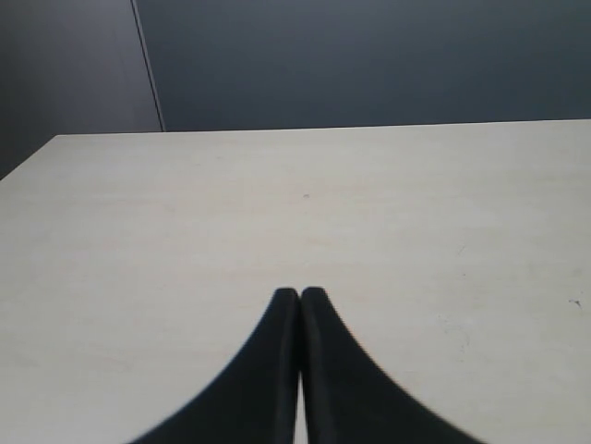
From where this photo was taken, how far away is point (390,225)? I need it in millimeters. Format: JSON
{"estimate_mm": 469}

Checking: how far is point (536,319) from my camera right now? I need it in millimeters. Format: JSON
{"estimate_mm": 352}

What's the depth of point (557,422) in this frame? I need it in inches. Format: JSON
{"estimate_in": 11}

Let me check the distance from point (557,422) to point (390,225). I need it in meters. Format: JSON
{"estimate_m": 0.23}

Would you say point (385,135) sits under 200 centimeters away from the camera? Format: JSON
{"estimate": true}

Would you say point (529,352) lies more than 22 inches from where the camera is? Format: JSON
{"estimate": false}

